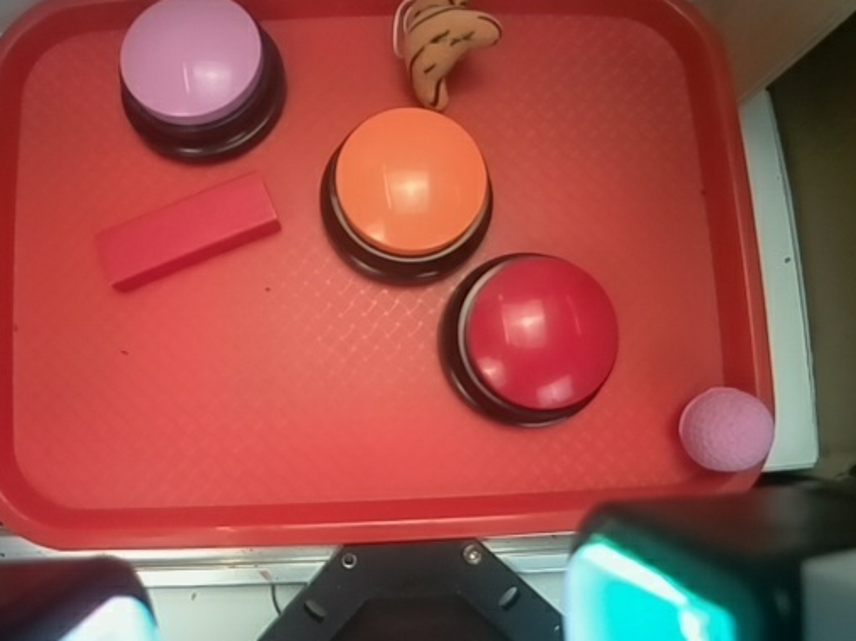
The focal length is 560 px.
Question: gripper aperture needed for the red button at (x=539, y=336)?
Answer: 3 in.

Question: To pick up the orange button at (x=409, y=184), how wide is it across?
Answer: 3 in.

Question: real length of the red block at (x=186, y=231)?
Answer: 4 in.

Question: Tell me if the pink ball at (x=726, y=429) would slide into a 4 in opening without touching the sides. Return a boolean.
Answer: True

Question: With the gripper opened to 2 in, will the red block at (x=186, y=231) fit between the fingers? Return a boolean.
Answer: True

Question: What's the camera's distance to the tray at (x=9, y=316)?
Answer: 11 in.

